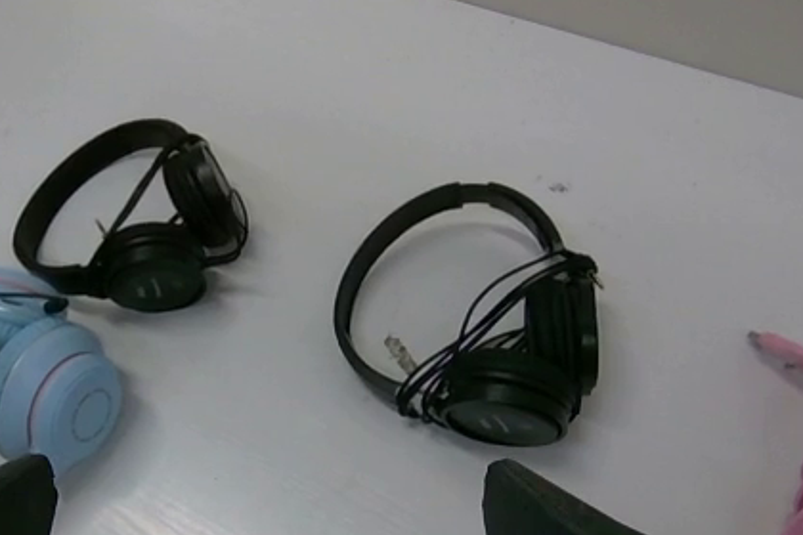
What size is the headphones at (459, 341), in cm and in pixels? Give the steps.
Real size ~ 14.3 cm
Edge pixels: (402, 411), (555, 228)
Size in the image = sqrt((555 - 402)**2 + (411 - 228)**2) = 239 px
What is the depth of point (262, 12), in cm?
64.0
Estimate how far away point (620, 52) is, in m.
0.56
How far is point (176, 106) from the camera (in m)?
0.60
